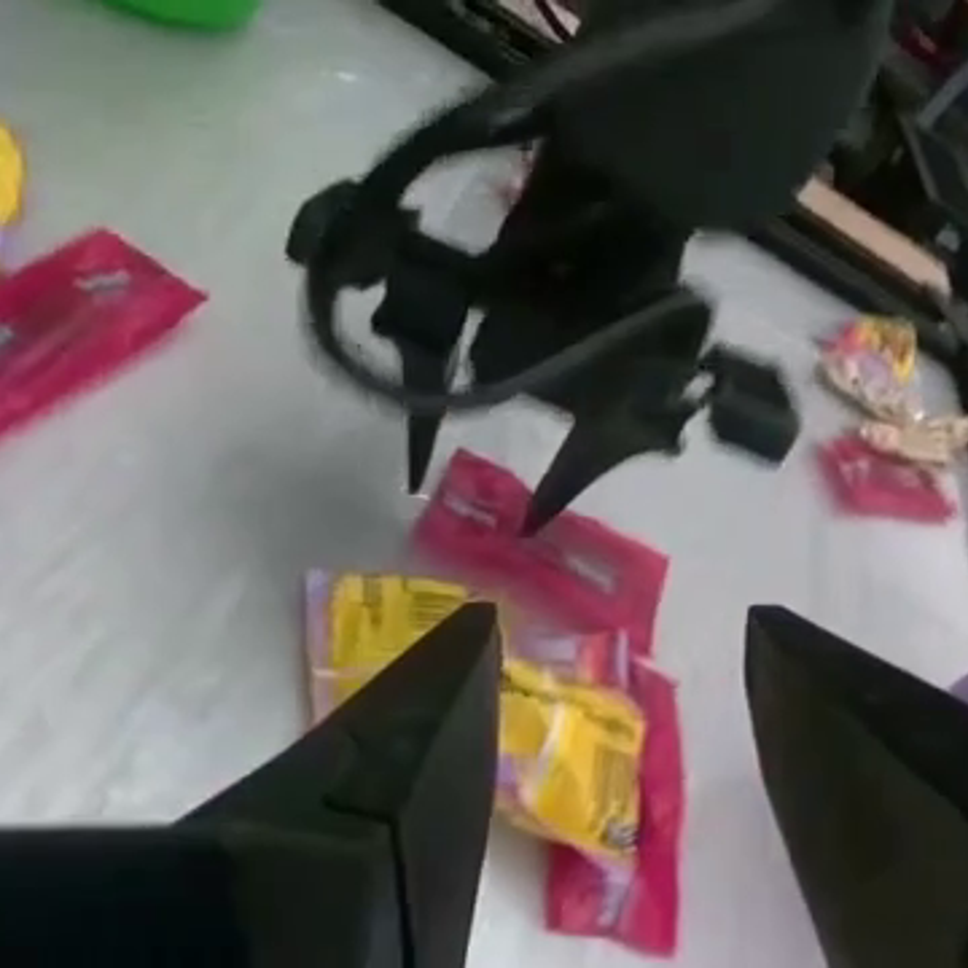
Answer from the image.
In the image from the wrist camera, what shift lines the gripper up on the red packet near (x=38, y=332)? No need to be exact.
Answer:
left 7 in, then up 0 in
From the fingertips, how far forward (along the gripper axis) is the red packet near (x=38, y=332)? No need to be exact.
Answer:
~8 in
